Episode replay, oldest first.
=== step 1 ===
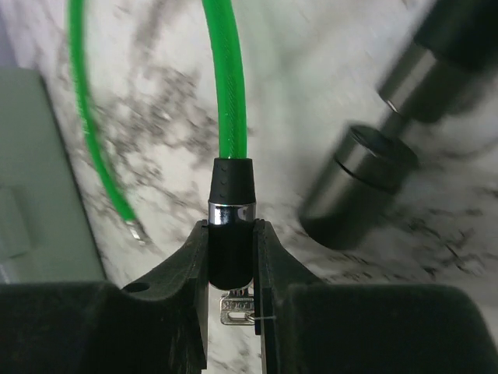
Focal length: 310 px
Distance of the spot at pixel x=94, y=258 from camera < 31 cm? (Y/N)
N.
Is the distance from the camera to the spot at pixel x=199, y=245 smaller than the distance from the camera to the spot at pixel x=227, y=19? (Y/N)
Y.
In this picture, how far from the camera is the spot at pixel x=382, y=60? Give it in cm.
11.2
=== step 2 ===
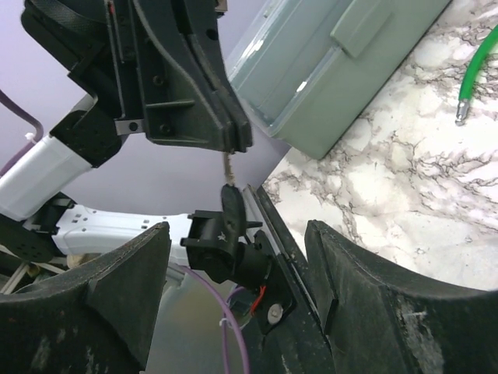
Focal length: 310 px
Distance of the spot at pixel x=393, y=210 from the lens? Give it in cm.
36.4
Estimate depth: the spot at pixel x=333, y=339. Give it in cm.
10.9
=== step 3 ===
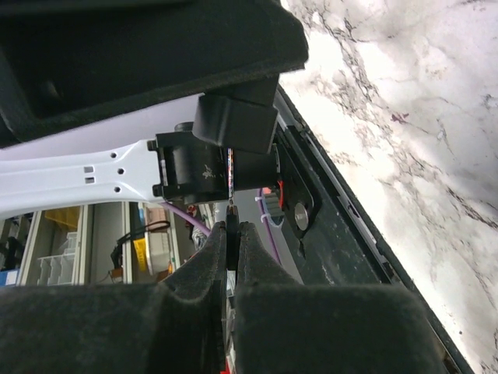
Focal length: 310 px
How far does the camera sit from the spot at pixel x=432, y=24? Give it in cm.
16.4
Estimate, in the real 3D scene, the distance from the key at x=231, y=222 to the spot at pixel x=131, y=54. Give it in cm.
7.6
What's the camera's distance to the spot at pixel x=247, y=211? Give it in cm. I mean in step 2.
68.6
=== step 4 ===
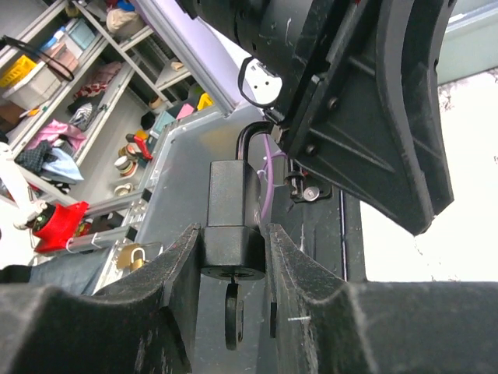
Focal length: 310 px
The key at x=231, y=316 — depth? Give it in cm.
12.6
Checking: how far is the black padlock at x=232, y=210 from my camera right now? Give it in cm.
12.7
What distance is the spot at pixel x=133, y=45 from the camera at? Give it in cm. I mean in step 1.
23.5
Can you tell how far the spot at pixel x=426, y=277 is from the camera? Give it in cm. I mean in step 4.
37.0
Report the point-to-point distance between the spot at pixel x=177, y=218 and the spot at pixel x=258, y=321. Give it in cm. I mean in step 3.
261.2
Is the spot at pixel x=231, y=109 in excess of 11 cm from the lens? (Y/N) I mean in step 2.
Y.
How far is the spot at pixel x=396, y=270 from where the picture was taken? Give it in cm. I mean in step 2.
8.5
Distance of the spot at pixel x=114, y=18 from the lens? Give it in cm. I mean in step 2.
18.0
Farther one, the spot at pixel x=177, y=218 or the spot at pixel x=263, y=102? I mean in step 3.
spot at pixel x=177, y=218
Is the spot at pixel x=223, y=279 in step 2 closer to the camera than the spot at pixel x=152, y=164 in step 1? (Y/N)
N.
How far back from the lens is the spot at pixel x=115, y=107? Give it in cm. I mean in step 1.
29.1
